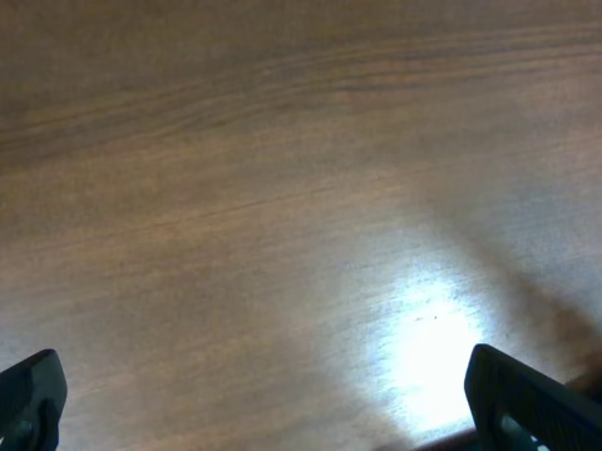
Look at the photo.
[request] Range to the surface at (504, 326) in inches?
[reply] 15.3
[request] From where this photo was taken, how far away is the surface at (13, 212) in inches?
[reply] 10.2
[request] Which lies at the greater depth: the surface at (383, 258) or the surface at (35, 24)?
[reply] surface at (383, 258)
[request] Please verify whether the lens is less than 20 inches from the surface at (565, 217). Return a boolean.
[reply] True
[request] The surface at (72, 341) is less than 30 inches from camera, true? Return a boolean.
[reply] True
